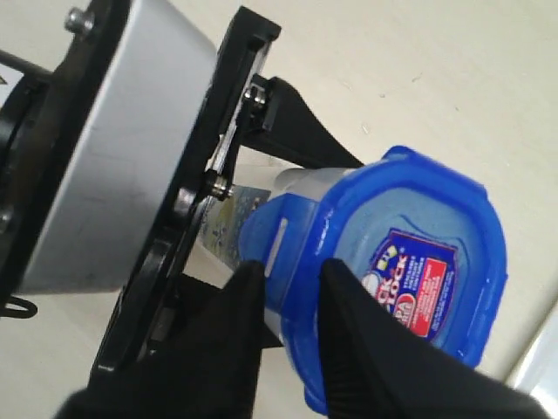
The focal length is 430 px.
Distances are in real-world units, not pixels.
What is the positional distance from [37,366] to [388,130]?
0.288 metres

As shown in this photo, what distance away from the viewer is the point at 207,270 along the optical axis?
29.4cm

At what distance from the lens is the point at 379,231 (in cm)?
11.8

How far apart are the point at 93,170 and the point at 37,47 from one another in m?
0.283

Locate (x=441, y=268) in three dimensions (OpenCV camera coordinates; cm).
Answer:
(4.8, 2.2, 12.7)

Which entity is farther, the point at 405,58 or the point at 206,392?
the point at 405,58

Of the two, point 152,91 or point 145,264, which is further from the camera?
point 145,264

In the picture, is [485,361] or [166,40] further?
[485,361]

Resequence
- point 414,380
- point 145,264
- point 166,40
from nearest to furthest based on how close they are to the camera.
point 414,380
point 166,40
point 145,264

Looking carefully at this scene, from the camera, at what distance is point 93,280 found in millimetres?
110

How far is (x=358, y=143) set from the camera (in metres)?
0.299

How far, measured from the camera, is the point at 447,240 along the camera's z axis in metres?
0.127

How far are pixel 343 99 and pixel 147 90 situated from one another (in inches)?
8.69

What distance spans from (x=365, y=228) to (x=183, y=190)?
0.170 ft

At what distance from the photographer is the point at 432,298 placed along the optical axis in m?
0.126

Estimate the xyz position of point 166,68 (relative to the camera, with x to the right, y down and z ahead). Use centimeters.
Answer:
(-2.7, -3.0, 10.3)

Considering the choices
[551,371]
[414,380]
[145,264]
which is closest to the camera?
[414,380]

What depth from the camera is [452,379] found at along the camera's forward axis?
0.062m

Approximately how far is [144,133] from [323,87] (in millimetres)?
220

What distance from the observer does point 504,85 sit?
29.8cm

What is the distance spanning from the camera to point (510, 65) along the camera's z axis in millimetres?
300

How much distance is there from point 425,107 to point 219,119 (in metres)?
0.214

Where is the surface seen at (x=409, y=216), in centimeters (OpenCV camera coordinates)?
(3.7, 0.7, 12.0)
